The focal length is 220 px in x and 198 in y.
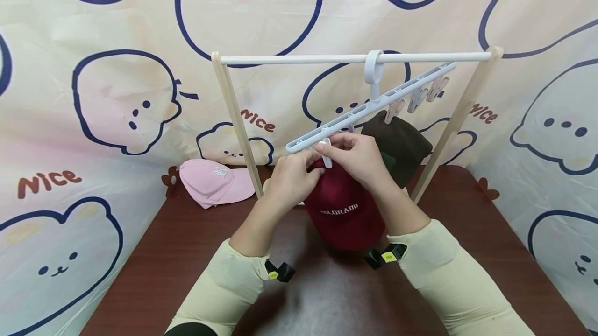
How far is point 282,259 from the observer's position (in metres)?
0.544

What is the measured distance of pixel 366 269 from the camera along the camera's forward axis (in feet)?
1.730

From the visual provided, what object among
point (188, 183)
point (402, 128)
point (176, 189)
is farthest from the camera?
point (176, 189)

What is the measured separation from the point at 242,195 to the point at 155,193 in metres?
0.242

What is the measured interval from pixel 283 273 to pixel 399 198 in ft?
0.736

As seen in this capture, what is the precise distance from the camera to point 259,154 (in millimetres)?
695

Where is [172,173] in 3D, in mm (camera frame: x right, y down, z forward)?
(-426, 16, 720)

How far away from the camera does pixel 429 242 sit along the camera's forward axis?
305 millimetres

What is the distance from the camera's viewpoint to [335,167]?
40.6 centimetres

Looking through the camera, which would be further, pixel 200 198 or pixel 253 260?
pixel 200 198

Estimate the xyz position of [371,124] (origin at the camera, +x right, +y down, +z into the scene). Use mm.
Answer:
(152, -111, 509)

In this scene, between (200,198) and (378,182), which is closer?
(378,182)

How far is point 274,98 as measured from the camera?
0.563 meters

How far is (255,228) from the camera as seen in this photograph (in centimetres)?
32.6

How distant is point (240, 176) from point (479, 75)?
2.070ft

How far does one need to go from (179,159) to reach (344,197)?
0.580 m

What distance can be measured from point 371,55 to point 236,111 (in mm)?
257

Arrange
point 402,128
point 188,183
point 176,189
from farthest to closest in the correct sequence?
point 176,189, point 188,183, point 402,128

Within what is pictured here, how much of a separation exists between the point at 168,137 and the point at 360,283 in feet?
2.187

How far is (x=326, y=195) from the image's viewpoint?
41.7cm

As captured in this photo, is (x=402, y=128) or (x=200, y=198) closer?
(x=402, y=128)

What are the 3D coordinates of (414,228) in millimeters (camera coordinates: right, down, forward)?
(161, 98, 327)

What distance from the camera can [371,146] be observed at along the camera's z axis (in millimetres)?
353
